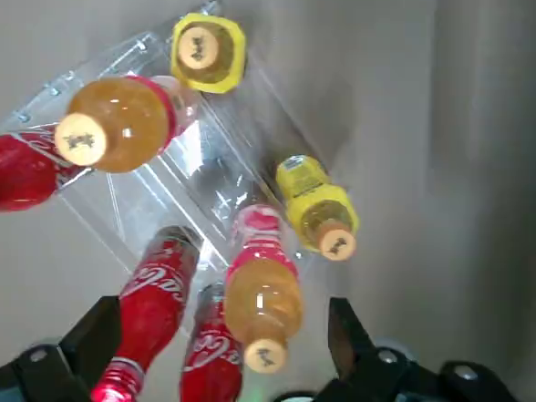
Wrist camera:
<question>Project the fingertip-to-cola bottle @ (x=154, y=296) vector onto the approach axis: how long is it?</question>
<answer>9.2 centimetres</answer>
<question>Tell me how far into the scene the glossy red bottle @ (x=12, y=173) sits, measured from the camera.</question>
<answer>20.3 centimetres</answer>
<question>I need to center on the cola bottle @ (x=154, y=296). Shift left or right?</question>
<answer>left</answer>
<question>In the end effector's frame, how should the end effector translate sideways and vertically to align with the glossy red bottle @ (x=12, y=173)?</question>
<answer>12.8 centimetres to the left, 5.3 centimetres up</answer>
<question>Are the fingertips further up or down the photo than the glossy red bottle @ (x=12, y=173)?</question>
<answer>down</answer>
